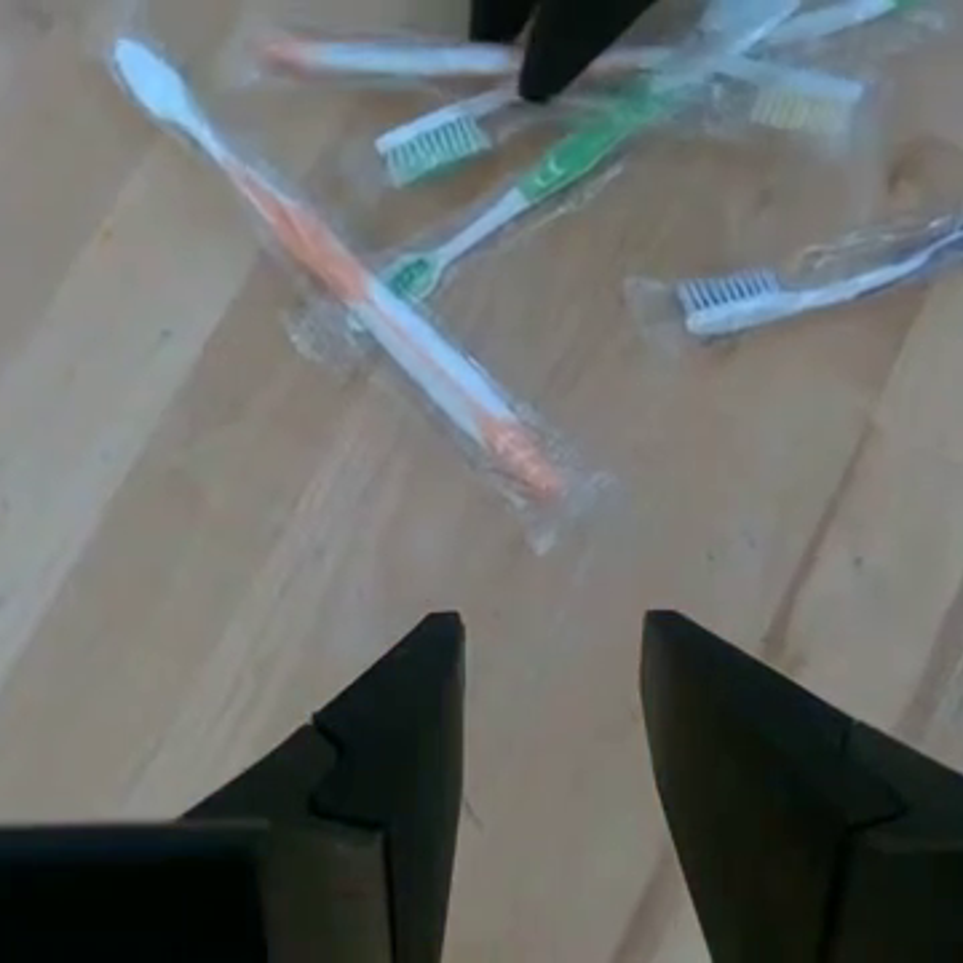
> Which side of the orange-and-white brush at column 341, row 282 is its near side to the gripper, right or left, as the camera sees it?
right
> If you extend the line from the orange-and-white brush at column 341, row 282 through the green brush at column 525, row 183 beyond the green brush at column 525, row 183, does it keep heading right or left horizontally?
right
